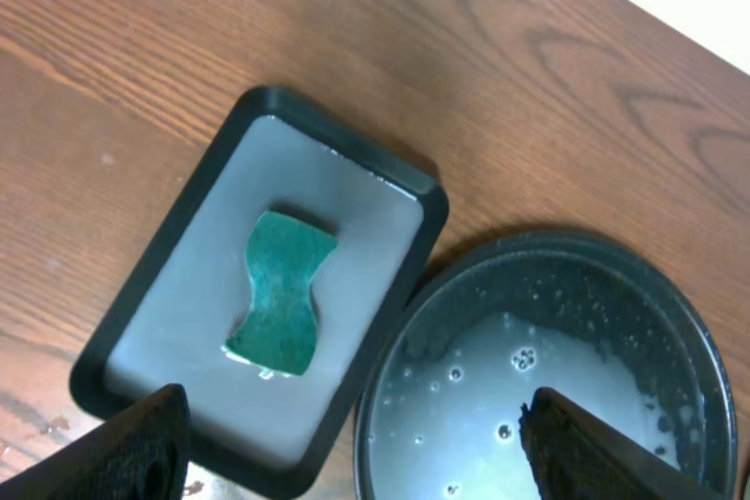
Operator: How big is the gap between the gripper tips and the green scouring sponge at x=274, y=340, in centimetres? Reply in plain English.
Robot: Distance from the fingertips to the green scouring sponge at x=274, y=340: 25.6 cm.
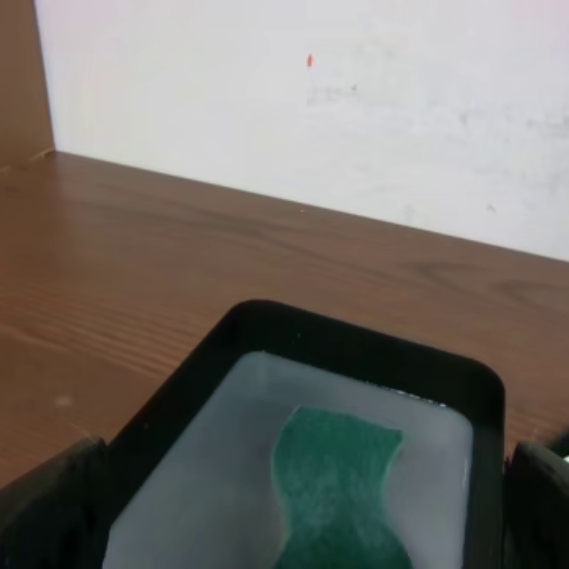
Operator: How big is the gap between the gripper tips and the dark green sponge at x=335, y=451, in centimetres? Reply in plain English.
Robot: Distance from the fingertips to the dark green sponge at x=335, y=451: 18.8 cm.
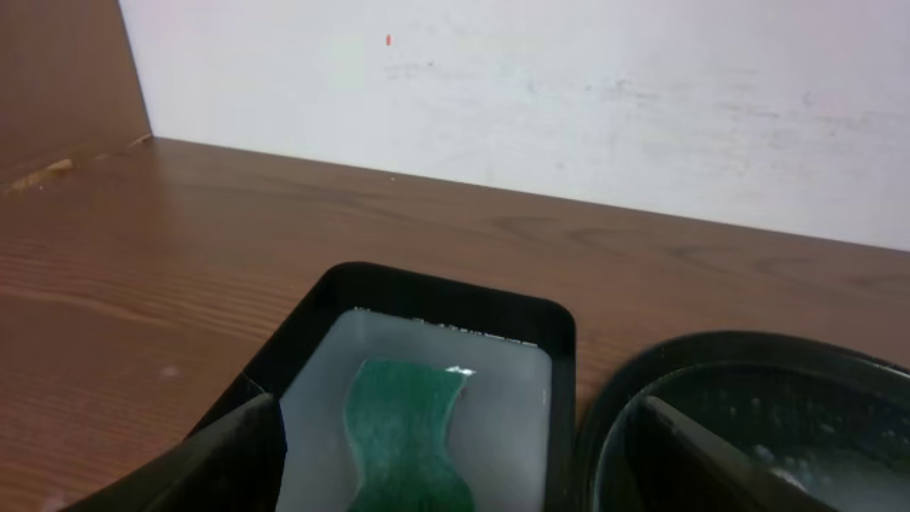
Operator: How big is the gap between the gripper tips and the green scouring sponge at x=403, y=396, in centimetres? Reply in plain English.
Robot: Distance from the fingertips to the green scouring sponge at x=403, y=396: 18.3 cm.
